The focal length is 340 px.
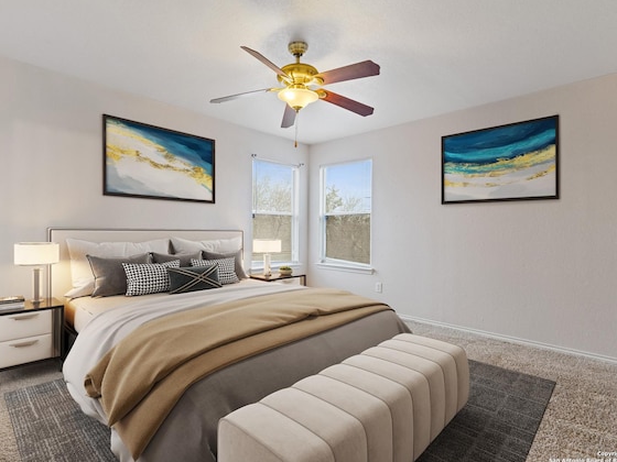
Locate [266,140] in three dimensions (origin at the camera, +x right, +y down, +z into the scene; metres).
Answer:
(-0.63, -1.33, 4.97)

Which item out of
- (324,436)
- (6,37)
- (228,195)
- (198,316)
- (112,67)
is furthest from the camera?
(228,195)

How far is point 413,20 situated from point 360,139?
105 inches

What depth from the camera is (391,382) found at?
1.64m

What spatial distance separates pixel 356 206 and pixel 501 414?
333cm

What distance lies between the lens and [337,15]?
2288 millimetres

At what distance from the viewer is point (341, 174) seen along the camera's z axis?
536 centimetres

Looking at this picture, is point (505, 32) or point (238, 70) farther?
point (238, 70)

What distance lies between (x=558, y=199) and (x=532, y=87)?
1.14 m

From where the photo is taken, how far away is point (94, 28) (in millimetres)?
2388

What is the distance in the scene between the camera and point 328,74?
2.40 m

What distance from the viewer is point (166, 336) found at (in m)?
1.72

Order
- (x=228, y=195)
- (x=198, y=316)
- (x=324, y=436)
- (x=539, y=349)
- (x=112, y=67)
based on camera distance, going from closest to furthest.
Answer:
(x=324, y=436) < (x=198, y=316) < (x=112, y=67) < (x=539, y=349) < (x=228, y=195)

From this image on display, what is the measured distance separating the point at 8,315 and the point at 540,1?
4227mm

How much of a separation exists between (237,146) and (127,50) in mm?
1999

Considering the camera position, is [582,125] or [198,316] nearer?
[198,316]

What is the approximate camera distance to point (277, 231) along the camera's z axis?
527cm

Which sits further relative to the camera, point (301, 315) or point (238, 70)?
point (238, 70)

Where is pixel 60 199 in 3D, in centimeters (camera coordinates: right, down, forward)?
(-233, -29, 309)

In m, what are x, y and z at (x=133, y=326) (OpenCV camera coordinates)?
(-1.03, 0.56, 1.97)

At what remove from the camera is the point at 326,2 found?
2155 millimetres

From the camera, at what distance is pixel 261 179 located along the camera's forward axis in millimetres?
4999

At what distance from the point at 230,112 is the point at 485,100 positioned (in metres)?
2.88
